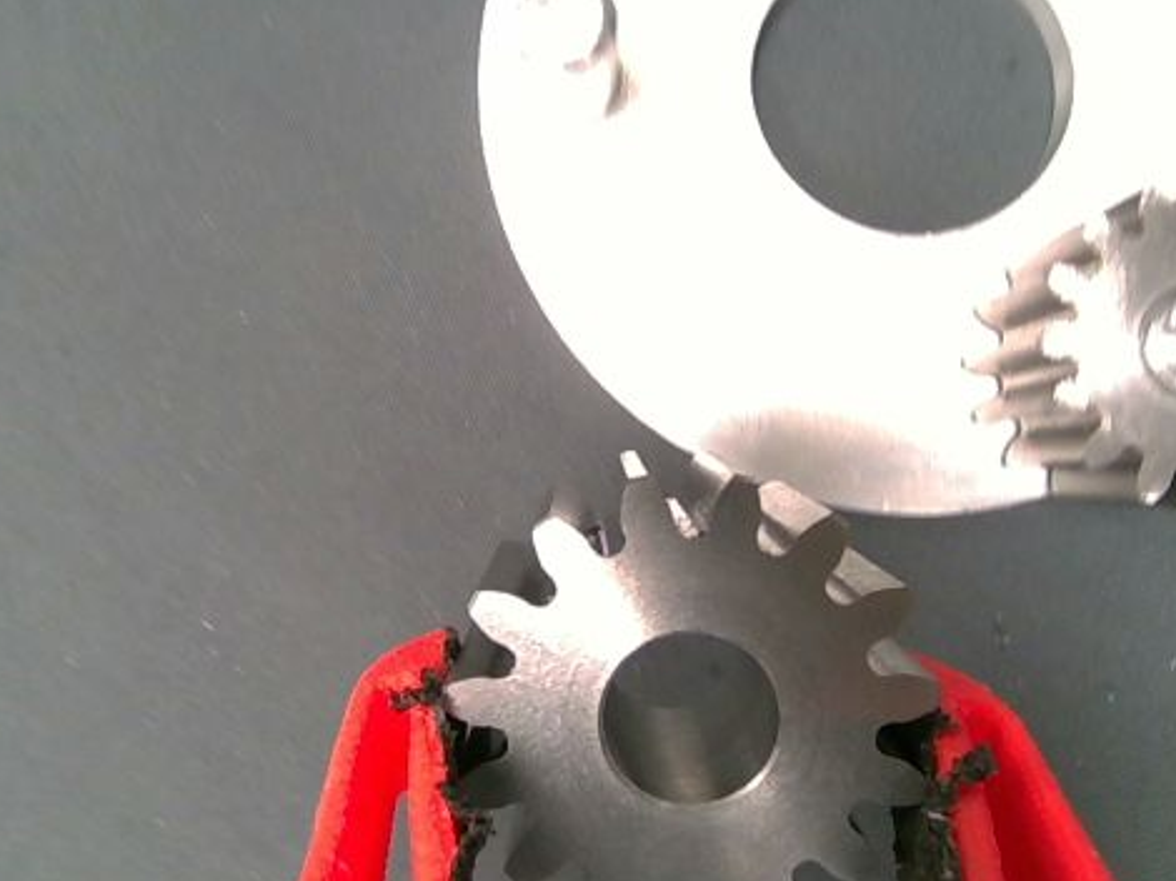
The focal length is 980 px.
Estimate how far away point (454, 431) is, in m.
0.158
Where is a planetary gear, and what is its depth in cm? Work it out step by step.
Location: (756, 654)
Edges: (493, 591), (862, 808)
Apparent span = √((862 - 493)² + (808 - 591)²) = 428 px
True span ≈ 3.5 cm
Distance = focal length × true span / apparent span = 980 × 3.5 / 428 = 8.0 cm
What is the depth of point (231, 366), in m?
0.160
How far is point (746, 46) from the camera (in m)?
0.154
